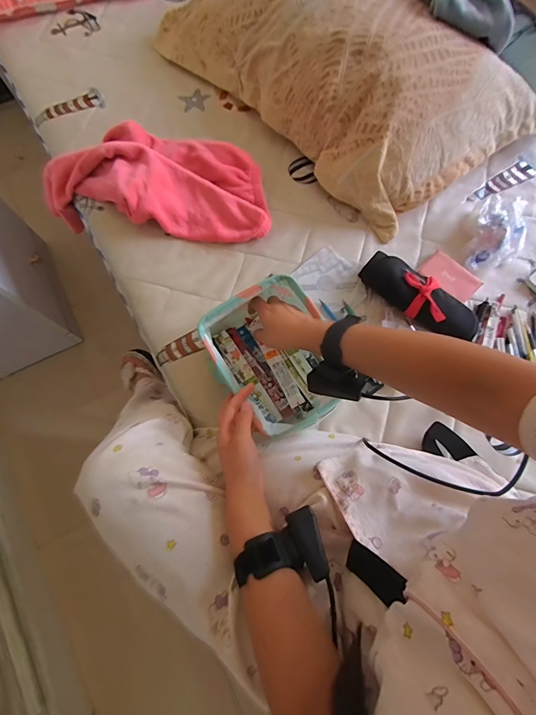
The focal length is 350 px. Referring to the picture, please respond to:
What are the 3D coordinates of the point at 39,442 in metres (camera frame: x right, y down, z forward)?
(-0.682, 0.254, 1.045)

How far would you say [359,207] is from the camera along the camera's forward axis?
66.7 centimetres

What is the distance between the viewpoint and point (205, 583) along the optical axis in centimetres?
36.2

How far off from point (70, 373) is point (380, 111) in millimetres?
1037

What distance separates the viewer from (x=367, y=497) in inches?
16.14

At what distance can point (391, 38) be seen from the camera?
0.596 meters

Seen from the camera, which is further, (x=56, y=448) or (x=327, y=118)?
(x=56, y=448)

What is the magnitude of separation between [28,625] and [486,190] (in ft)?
4.396

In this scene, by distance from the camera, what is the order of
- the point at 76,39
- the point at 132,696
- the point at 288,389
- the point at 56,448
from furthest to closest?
the point at 56,448, the point at 132,696, the point at 76,39, the point at 288,389

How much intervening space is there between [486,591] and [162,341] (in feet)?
1.751

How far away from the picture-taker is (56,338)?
3.164 feet

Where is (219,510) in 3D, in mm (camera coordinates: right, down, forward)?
(-55, 174, 398)

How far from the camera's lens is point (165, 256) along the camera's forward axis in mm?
657

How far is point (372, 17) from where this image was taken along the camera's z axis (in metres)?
0.608

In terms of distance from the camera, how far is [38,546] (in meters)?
0.878

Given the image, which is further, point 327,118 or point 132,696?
point 132,696

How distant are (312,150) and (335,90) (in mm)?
99

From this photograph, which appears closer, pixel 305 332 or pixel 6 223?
pixel 305 332

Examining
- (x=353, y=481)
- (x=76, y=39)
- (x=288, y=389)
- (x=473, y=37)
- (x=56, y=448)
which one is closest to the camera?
(x=353, y=481)

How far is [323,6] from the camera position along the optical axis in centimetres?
62.1

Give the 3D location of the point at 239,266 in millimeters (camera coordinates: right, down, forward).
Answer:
(-53, -170, 655)

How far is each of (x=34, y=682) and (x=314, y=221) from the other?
1.117 metres

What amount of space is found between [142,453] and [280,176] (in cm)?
59.8
